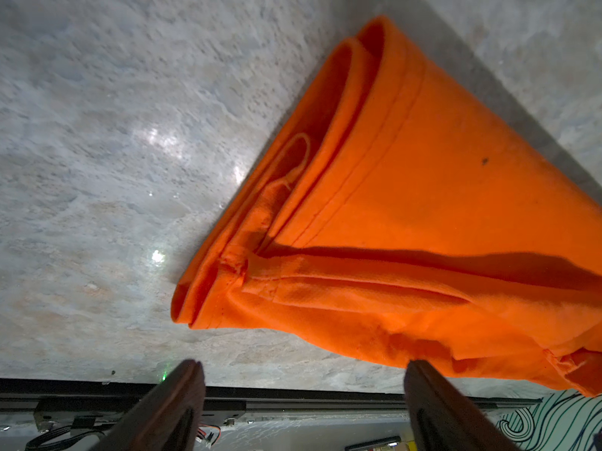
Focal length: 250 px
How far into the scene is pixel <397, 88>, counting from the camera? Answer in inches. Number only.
2.9
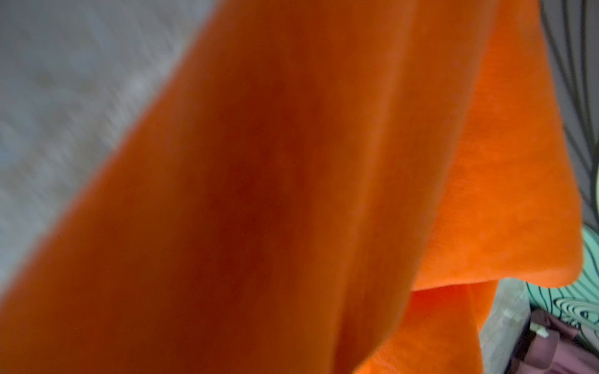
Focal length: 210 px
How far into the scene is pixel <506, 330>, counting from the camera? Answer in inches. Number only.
12.3
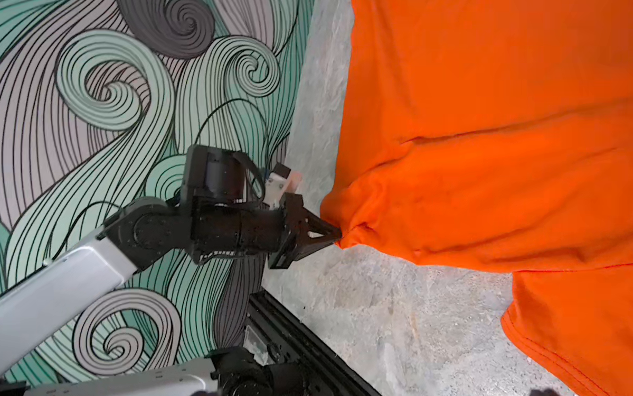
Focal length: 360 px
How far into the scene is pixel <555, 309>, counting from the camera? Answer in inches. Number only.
10.2
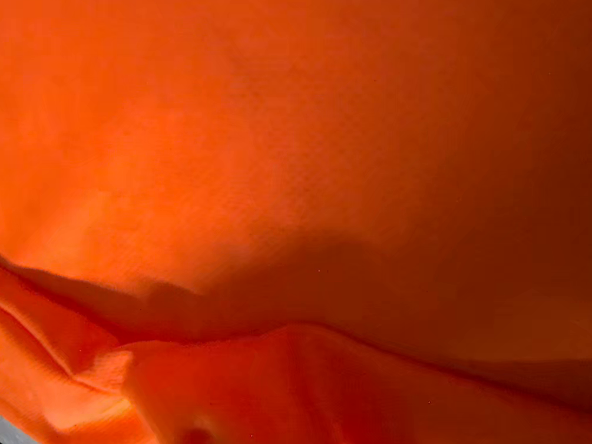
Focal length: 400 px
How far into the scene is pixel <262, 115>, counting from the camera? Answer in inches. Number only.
2.8
